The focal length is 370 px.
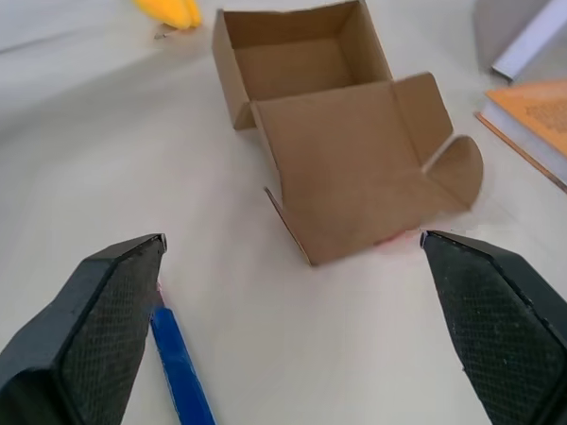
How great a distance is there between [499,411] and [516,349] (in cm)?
1.4

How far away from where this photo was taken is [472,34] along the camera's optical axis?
525mm

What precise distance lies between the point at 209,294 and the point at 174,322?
2.8cm

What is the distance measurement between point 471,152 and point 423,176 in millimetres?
40

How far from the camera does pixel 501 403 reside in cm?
6.9

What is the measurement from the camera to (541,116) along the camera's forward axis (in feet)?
1.218

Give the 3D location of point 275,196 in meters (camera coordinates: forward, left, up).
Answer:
(0.278, 0.006, 0.012)

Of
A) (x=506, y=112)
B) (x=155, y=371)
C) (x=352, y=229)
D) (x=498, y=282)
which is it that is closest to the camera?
(x=498, y=282)

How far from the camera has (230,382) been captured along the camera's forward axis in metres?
0.196

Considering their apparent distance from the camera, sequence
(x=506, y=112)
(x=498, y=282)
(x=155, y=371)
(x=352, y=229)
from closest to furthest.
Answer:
(x=498, y=282)
(x=155, y=371)
(x=352, y=229)
(x=506, y=112)

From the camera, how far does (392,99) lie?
322mm

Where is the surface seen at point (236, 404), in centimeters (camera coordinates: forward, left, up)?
(19.0, 2.4, -9.9)

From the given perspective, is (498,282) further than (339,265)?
No

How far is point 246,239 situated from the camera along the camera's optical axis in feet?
0.835

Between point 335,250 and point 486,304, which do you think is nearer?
point 486,304

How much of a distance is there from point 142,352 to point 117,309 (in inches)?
0.80

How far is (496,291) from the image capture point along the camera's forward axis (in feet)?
0.232

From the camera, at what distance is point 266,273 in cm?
24.1

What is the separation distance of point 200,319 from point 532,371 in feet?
0.601

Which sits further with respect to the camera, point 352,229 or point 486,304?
point 352,229

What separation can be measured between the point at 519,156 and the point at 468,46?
21.2 centimetres

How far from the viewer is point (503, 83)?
1.492 ft

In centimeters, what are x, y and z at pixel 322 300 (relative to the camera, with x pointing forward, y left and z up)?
(23.4, -2.5, -5.5)
